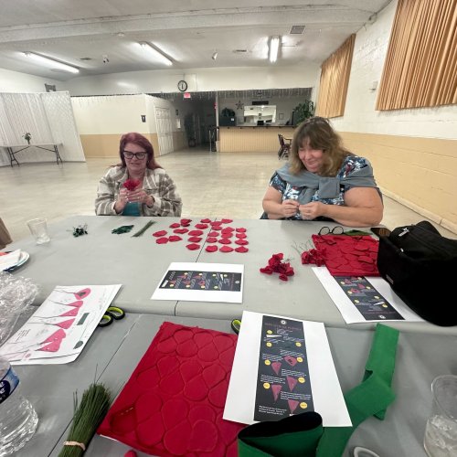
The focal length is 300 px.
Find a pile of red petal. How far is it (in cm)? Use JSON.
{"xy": [278, 267], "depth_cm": 93.9}
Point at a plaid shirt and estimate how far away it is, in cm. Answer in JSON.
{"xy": [149, 185], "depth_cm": 161.4}
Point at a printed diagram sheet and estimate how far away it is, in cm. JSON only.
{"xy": [283, 372], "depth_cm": 63.8}
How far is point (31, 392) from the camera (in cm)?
61.9
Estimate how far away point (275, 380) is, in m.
0.62
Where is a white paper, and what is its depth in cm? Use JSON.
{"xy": [315, 366], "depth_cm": 65.0}
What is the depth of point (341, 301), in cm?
81.9
